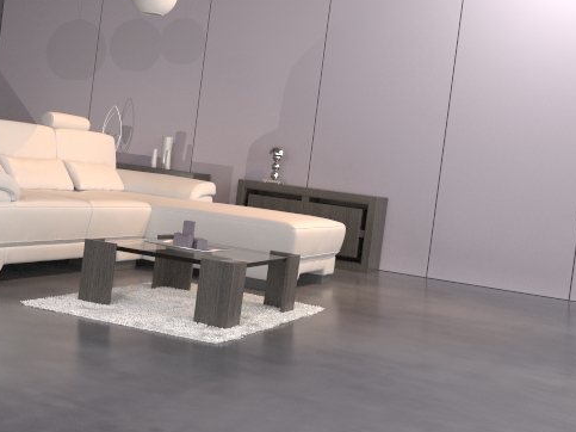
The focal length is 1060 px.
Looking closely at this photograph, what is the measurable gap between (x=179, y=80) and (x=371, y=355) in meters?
4.84

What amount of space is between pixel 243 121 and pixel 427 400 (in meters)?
5.18

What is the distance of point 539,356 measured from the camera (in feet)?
16.0

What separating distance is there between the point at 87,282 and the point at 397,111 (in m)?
4.11

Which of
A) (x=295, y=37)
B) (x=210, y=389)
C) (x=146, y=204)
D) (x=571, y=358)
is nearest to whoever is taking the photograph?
(x=210, y=389)

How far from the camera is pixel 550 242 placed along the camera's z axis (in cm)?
778

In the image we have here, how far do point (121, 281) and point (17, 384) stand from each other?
2.55 meters

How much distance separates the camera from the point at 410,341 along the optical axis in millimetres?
4767

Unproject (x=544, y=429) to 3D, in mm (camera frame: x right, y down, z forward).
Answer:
(777, 650, 3372)

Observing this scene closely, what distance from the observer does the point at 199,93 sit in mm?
8607

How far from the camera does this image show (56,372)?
3.14 metres

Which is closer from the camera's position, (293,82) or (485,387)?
(485,387)

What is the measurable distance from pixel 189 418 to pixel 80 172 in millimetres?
3699

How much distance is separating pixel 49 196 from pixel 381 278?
2993mm

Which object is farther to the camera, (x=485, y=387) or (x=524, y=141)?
(x=524, y=141)

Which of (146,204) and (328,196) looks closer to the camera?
(146,204)

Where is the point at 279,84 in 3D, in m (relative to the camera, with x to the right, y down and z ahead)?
(-0.07, -1.04, 8.39)

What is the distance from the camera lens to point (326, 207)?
309 inches

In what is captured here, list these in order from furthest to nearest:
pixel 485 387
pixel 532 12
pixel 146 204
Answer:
pixel 532 12, pixel 146 204, pixel 485 387

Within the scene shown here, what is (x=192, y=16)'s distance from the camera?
8.61 m

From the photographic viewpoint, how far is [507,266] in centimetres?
788

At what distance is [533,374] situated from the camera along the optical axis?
4.37 metres

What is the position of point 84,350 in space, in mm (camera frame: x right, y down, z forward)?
(-689, 455, 3538)
